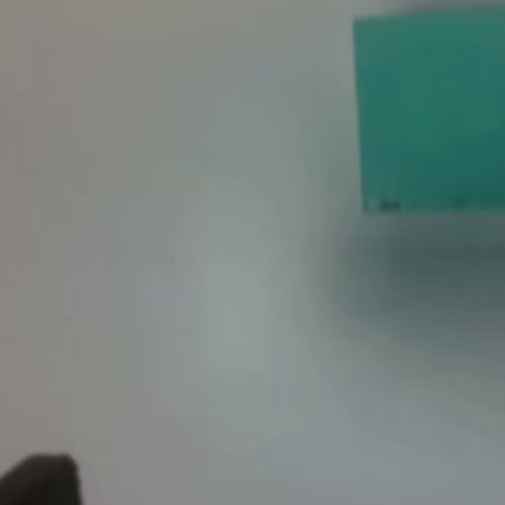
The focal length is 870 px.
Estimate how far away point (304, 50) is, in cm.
22.3
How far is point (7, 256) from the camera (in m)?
0.24
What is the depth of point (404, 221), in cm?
22.4
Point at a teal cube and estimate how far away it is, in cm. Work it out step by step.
Pixel: (456, 109)
Edge pixels: (455, 8), (465, 211)
Apparent size = √((465 - 455)² + (211 - 8)²) = 203 px
Actual size ≈ 4.2 cm
Distance from the camera = focal length · actual size / apparent size = 870 · 4.2 / 203 = 18.0 cm
